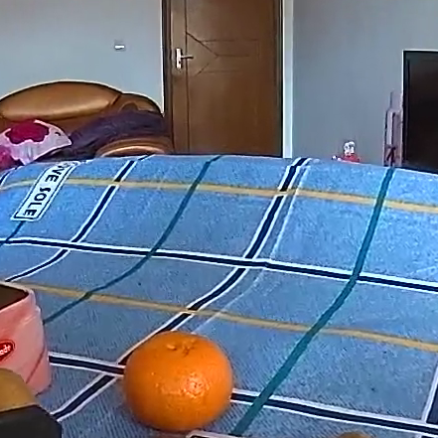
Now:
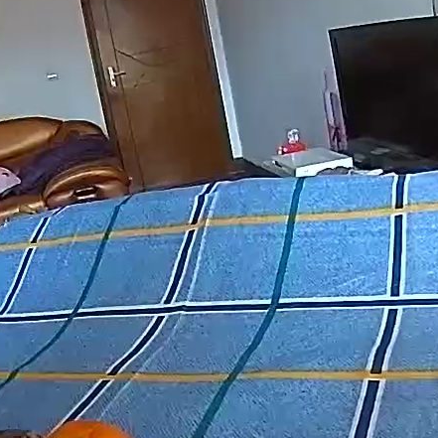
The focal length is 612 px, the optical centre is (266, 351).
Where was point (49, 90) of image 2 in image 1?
[114, 60]
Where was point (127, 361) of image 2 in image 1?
[208, 300]
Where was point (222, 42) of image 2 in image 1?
[293, 45]
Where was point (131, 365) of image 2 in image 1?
[212, 304]
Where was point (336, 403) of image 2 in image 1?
[416, 367]
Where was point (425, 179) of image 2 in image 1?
out of view
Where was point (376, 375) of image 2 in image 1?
out of view
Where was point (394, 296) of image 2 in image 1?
out of view
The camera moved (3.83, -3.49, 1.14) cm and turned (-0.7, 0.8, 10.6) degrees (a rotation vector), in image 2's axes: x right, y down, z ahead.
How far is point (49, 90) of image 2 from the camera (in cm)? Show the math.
In image 1: (114, 60)
Lens distortion: too large to triangulate
Depth ≈ 382.8 cm
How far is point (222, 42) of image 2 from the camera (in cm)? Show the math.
In image 1: (293, 45)
Lens distortion: too large to triangulate
Depth ≈ 408.6 cm
